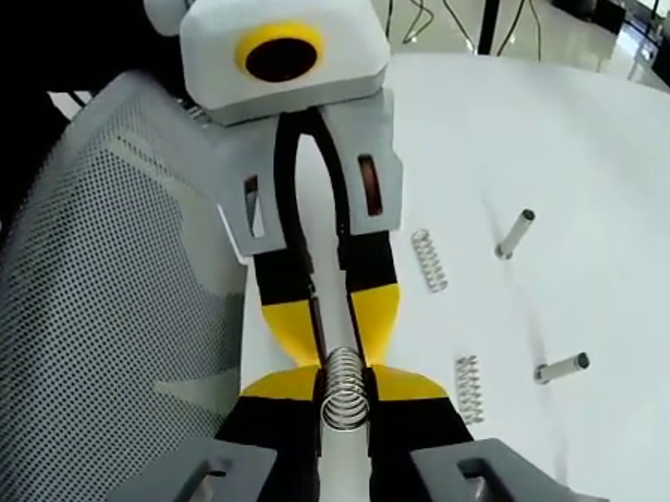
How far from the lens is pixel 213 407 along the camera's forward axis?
0.724 feet

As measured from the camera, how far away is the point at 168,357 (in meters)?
0.200

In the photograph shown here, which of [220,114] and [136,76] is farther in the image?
[136,76]

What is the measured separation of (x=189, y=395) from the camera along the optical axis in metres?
0.205

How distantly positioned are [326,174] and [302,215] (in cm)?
5.5

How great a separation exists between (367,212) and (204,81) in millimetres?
81

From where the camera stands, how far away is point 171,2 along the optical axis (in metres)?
0.070

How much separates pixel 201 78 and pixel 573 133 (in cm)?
44.8

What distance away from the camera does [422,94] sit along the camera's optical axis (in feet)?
1.215

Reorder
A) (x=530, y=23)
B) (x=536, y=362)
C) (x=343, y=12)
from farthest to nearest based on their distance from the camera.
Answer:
1. (x=530, y=23)
2. (x=536, y=362)
3. (x=343, y=12)

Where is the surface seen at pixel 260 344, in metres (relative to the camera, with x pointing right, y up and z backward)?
(-0.057, -0.073, -0.236)

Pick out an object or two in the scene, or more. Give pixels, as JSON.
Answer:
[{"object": "spring", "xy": [344, 398]}]

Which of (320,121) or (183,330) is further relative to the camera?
(183,330)

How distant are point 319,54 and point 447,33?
0.970 metres

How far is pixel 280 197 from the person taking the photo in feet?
0.437

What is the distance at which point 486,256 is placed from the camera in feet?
0.824

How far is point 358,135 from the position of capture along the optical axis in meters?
0.127

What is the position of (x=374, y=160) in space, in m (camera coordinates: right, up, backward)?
(0.017, 0.038, -0.129)
